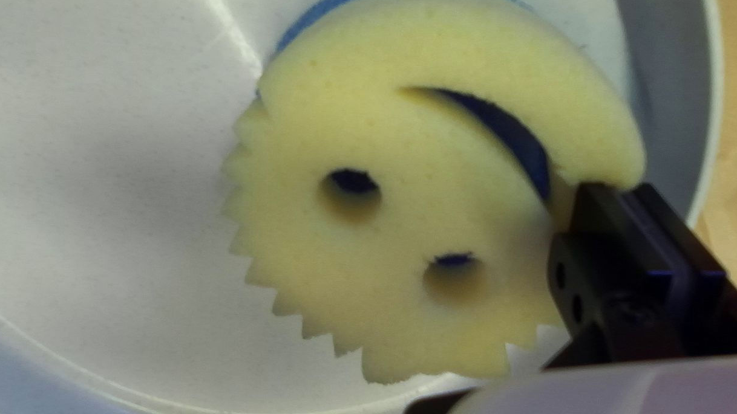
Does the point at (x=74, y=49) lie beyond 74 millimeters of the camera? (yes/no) Yes
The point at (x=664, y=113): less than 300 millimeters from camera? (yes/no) Yes
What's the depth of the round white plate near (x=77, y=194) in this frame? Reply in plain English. The camera depth at the round white plate near (x=77, y=194) is 198 millimeters.
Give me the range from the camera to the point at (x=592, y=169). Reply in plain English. The image puts the point at (x=592, y=169) at a depth of 148 millimeters.
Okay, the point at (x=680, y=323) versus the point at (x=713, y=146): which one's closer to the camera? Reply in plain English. In the depth comparison of the point at (x=680, y=323) and the point at (x=713, y=146), the closer one is the point at (x=680, y=323).
